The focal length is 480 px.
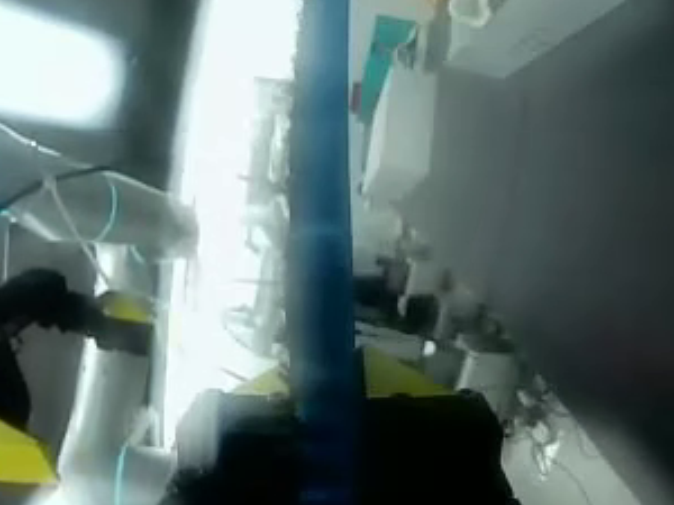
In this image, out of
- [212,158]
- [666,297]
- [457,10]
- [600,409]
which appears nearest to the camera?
[666,297]

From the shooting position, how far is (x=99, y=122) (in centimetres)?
401.1

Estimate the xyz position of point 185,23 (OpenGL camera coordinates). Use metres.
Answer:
(-1.634, 2.362, -4.405)

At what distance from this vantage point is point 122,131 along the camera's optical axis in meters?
4.494

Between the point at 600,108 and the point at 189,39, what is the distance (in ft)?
15.966

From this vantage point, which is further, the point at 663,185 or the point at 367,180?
the point at 367,180

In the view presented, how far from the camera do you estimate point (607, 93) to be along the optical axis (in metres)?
0.398

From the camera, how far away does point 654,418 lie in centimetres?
28.5

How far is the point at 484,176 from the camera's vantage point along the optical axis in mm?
786

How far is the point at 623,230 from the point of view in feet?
1.201

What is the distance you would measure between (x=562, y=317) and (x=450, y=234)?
1.663 ft

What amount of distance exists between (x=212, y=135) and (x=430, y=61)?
3.580 meters

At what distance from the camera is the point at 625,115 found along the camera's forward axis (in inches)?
14.44

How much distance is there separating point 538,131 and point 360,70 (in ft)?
13.923

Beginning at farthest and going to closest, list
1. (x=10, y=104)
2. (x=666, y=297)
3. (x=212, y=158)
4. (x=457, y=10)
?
(x=212, y=158), (x=10, y=104), (x=457, y=10), (x=666, y=297)

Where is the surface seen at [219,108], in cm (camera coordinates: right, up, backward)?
(-120.6, 142.5, -453.9)

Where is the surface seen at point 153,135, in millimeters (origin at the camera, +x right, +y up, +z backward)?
(-1925, 1165, -4592)

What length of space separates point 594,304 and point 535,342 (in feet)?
0.401

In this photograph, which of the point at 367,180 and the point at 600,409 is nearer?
the point at 600,409

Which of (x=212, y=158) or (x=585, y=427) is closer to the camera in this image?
(x=585, y=427)

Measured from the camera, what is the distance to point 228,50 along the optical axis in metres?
4.459

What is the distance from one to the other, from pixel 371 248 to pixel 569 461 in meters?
3.242

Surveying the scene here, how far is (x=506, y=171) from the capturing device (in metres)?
0.674
